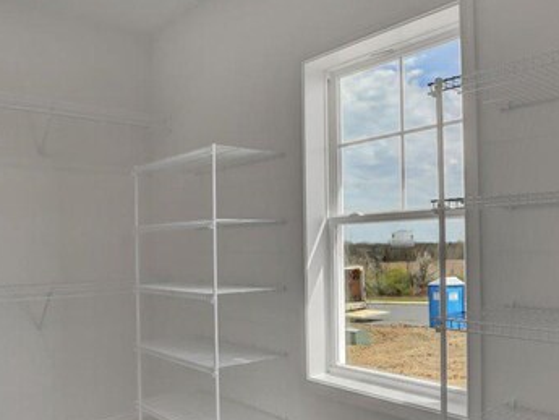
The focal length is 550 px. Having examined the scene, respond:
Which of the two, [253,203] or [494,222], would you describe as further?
[253,203]

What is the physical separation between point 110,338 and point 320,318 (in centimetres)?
172

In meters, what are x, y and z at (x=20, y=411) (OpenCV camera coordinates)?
(-1.48, 1.17, 3.34)

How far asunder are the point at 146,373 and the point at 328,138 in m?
2.14

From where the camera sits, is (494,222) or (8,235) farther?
(8,235)

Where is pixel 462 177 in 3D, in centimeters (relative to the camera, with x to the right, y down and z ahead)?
(67, -12, 197)

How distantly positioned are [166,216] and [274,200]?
114 centimetres

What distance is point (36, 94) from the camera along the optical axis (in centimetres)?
352

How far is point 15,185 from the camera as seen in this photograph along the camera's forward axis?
342cm

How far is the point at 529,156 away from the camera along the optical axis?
1.69 metres

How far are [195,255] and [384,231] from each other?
142 cm

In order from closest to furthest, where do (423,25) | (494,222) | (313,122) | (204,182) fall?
(494,222) < (423,25) < (313,122) < (204,182)

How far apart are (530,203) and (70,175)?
284cm

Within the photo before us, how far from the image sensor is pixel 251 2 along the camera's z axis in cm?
293

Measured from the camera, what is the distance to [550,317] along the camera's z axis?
159 cm

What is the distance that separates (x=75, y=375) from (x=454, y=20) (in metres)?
2.96

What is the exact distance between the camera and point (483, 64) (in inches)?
72.1

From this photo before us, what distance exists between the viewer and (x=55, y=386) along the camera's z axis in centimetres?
347

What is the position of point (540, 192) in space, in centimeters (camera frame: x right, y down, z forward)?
(80, -6, 163)

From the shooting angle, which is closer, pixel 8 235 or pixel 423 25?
pixel 423 25

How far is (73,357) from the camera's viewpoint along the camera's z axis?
139 inches

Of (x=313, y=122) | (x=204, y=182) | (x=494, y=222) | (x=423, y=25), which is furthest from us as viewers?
(x=204, y=182)

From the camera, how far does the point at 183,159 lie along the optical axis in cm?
278
